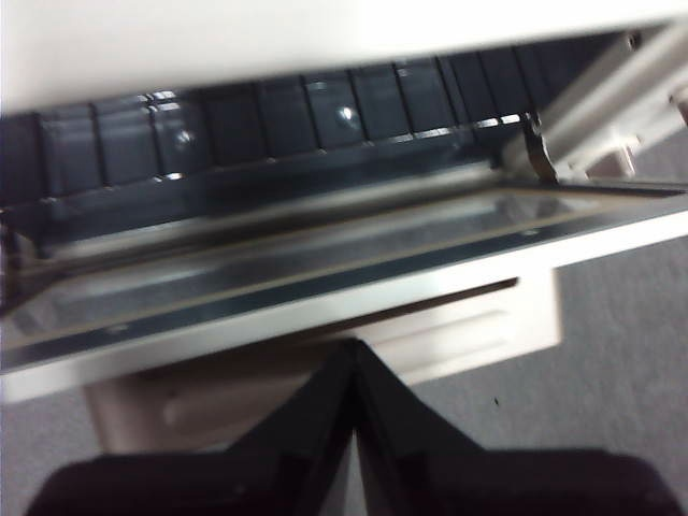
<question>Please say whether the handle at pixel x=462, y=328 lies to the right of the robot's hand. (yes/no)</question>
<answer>yes</answer>
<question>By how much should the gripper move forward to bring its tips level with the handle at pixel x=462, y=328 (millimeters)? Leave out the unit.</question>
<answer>34</answer>
